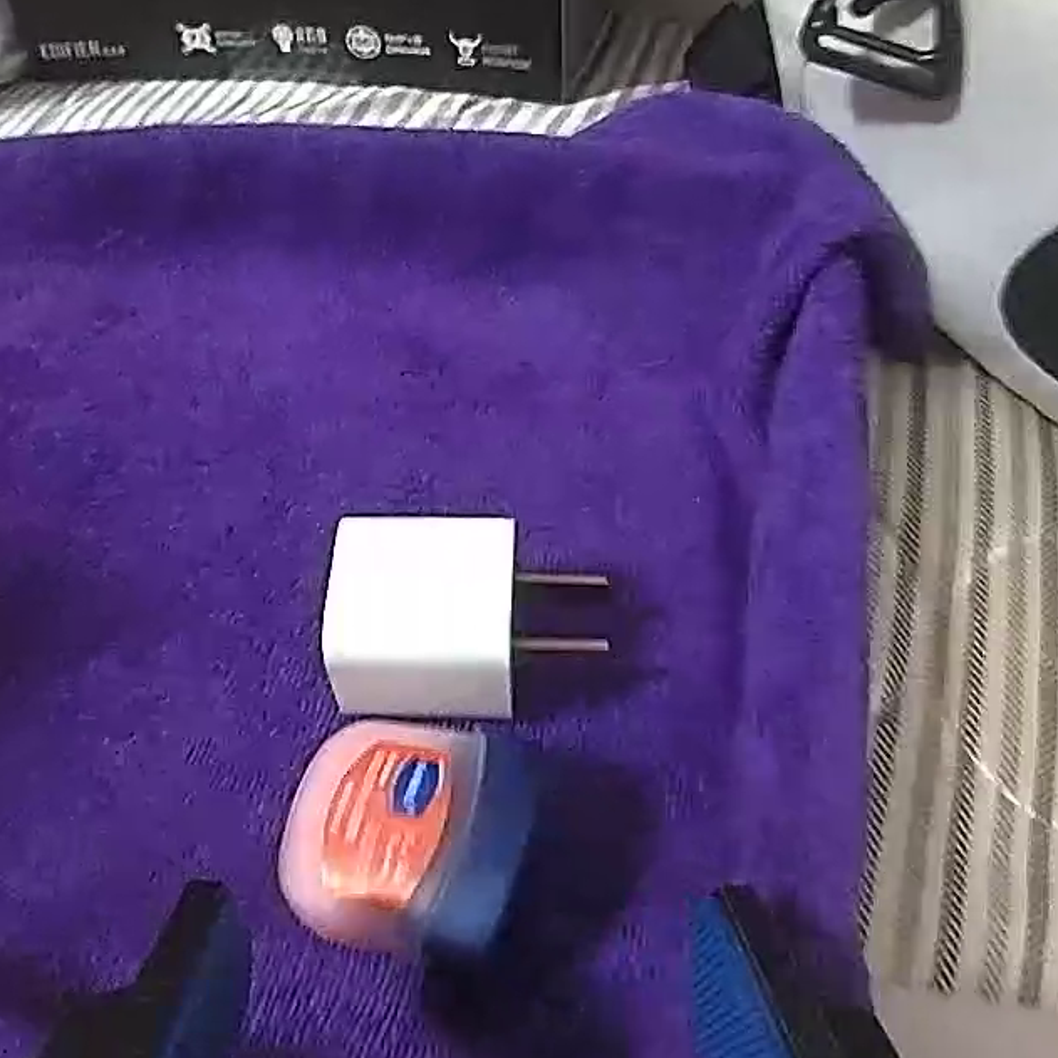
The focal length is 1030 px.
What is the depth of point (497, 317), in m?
0.22
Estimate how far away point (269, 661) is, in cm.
18.0
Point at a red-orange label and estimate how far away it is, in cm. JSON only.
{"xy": [389, 809], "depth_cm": 14.2}
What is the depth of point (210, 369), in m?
0.22
